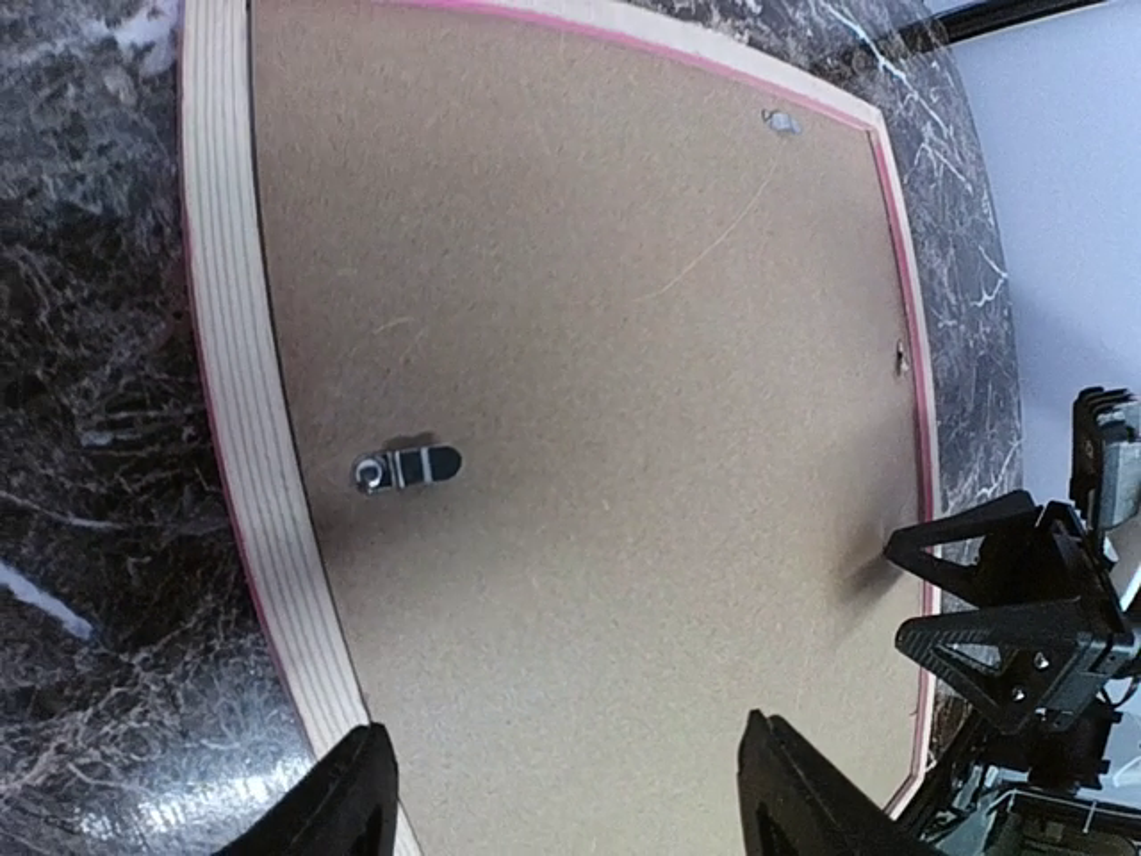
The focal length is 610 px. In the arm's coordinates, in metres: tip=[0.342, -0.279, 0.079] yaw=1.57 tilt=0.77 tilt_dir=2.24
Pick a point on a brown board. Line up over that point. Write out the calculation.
Brown board: pixel (589, 259)
Spot straight below the gripper: (438, 671)
Error right in the image: about 0.045 m
Error up in the image: about 0.101 m
Image right, in the arm's axes = (cos(yaw), sin(yaw)) = (cos(1.57), sin(1.57)) = (0.001, 1.000)
Image up, in the arm's axes = (-sin(yaw), cos(yaw)) = (-1.000, 0.001)
Move = error right * image right + error up * image up = 0.045 * (0.001, 1.000) + 0.101 * (-1.000, 0.001) = (-0.101, 0.045) m
Goal = tip + move = (0.342, -0.279) + (-0.101, 0.045) = (0.241, -0.234) m
Distance to move = sqrt((-0.101)^2 + 0.045^2) = 0.111 m
Lined up before the move (within 0.02 m)? 0.111 >= 0.02, so no
